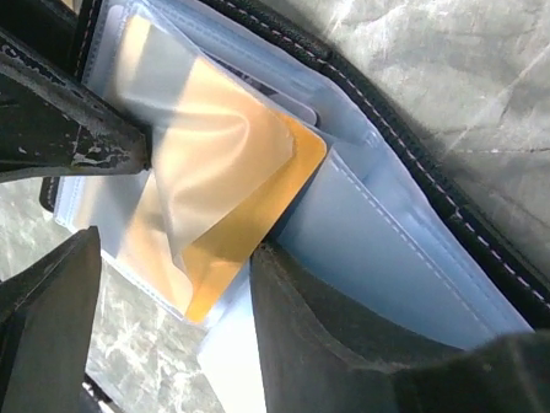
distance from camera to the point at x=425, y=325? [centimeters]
11.5
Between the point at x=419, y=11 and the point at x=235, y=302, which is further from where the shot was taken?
point at x=235, y=302
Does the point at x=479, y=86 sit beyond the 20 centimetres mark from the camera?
no
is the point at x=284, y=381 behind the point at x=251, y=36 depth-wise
no
